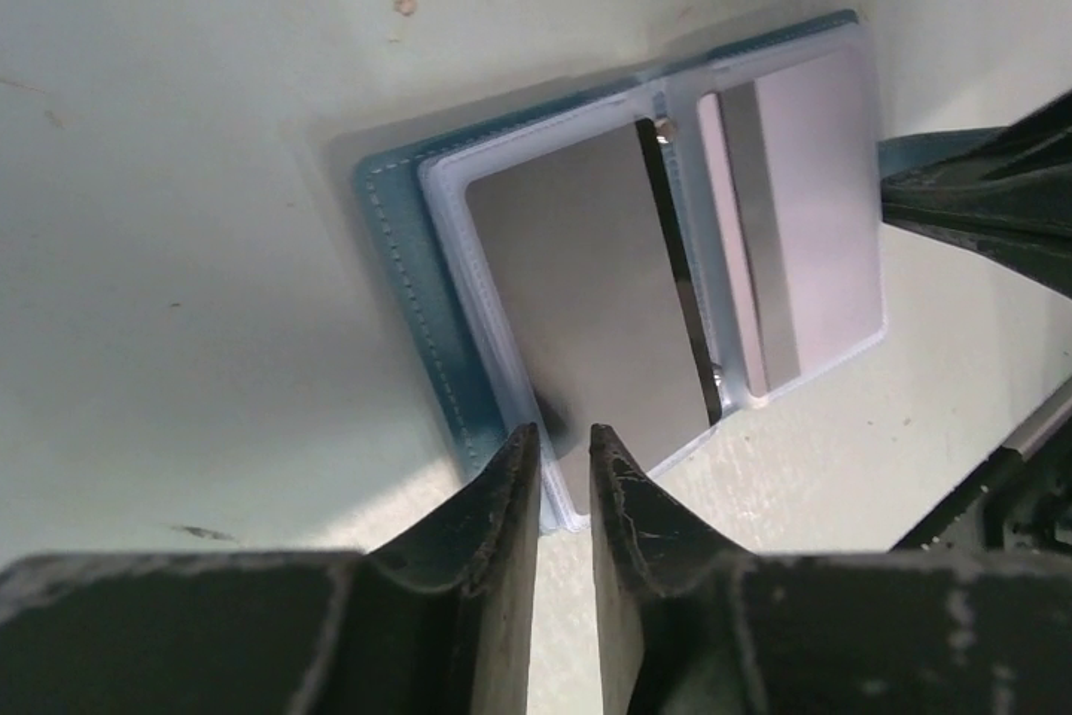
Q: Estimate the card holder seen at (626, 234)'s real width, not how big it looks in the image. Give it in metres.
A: About 0.097 m, judging by the image.
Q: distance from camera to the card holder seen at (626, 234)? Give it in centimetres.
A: It's roughly 15.8 cm from the lens.
